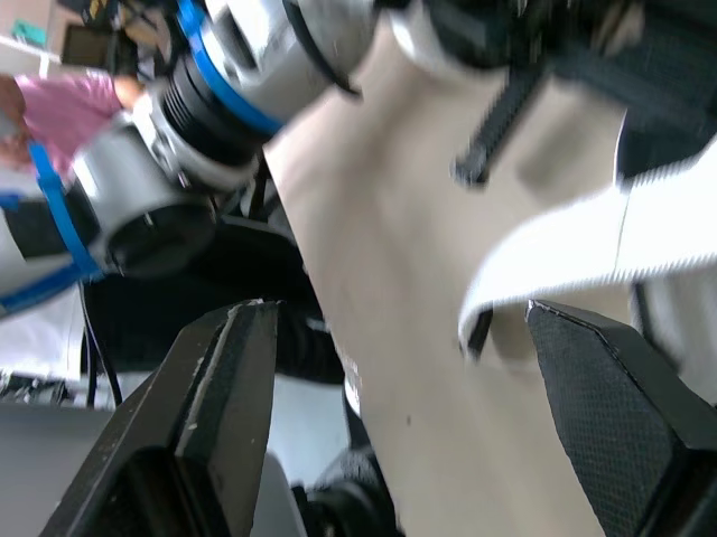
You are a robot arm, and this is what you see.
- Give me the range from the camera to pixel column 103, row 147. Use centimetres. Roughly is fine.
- about 23 centimetres
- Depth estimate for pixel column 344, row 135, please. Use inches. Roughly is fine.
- about 12 inches
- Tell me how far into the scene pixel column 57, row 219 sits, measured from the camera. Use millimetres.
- about 226 millimetres
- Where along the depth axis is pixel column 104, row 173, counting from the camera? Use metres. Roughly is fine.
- about 0.23 metres
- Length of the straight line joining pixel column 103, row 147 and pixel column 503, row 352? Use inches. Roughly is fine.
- about 9 inches
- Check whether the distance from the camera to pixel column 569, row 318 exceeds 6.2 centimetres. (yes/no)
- yes
